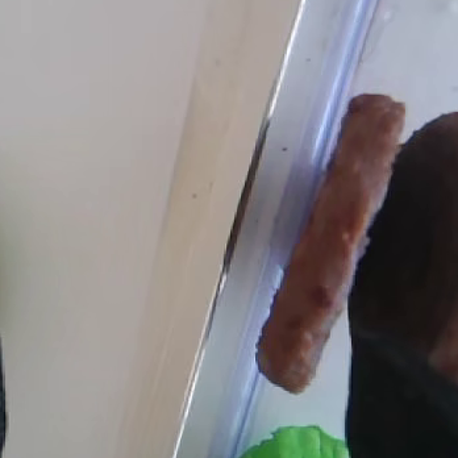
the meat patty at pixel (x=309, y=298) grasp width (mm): 14
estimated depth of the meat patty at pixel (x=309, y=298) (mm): 153
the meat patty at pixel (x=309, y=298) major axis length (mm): 80
